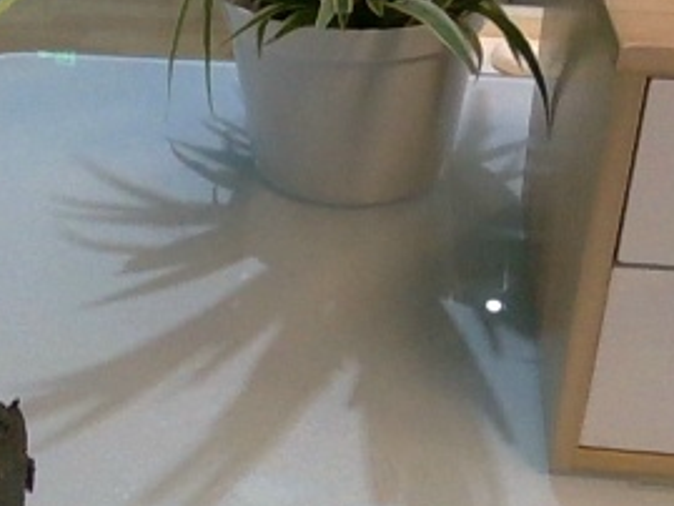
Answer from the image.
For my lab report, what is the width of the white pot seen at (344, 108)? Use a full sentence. Measured across, the white pot seen at (344, 108) comes to 13.9 centimeters.
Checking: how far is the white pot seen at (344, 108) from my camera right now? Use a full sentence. Measured from the camera, the white pot seen at (344, 108) is 60.4 centimeters away.
